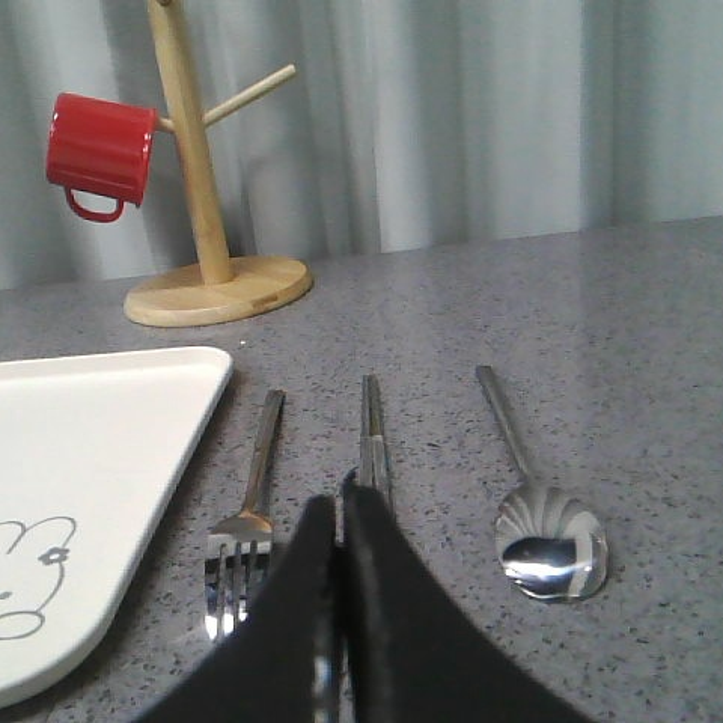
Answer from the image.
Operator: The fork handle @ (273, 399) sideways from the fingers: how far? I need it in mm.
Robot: 36 mm to the left.
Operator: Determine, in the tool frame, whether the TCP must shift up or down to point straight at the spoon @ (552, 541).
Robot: Down.
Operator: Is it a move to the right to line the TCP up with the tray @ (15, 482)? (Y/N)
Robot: N.
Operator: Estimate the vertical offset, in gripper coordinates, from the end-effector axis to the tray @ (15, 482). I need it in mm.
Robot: 113 mm down.
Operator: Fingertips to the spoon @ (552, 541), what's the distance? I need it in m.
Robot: 0.158 m.
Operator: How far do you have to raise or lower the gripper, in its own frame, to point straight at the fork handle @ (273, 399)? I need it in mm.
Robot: 98 mm down.
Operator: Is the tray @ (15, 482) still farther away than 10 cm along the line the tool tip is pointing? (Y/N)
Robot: Y.
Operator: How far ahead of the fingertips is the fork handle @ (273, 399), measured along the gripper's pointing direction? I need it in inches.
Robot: 10.5 in.
